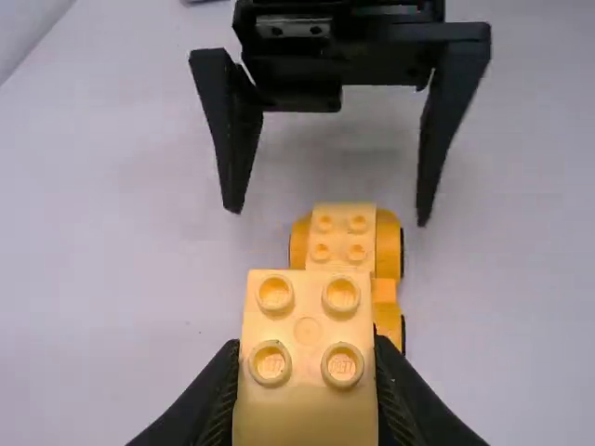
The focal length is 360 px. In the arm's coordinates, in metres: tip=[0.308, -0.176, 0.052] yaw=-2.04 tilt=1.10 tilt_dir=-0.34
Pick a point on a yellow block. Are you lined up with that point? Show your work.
Yellow block: pixel (307, 373)
Spot straight below the gripper: (307, 358)
Offset right in the picture ≈ 0.003 m
Offset up in the picture ≈ -0.006 m
Picture right, in the arm's axes = (cos(yaw), sin(yaw)) = (cos(-2.04), sin(-2.04)) = (-0.452, -0.892)
Picture up, in the arm's axes = (-sin(yaw), cos(yaw)) = (0.892, -0.452)
Move = offset right * picture right + offset up * picture up = 0.003 * (-0.452, -0.892) + (-0.006) * (0.892, -0.452) = (-0.007, 0.000) m
New position = tip + move = (0.308, -0.176) + (-0.007, 0.000) = (0.301, -0.176) m
Distance to move = sqrt((-0.007)^2 + 0.000^2) = 0.007 m
Lined up (within 0.02 m)? 0.007 < 0.02, so yes
